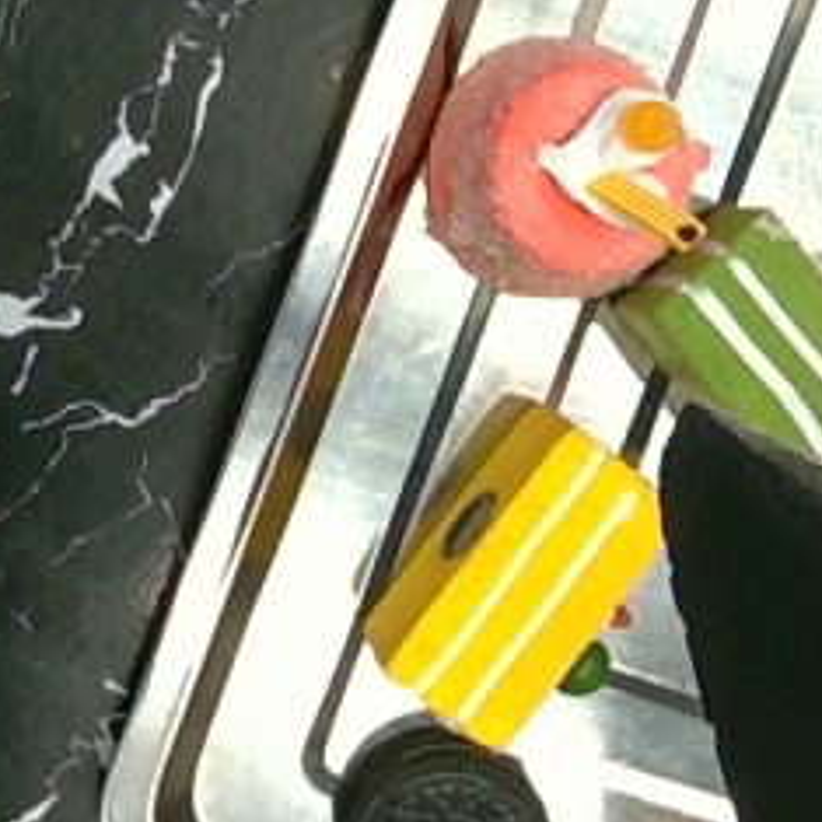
- If y grows downward from the top of the photo, does the yellow block @ column 543, row 540 have a bigger y than the black cookie?
A) yes
B) no
- B
- Which is safer from a crop that removes the bottom part of the photo, the black cookie or the yellow block @ column 543, row 540?
A) the black cookie
B) the yellow block
- B
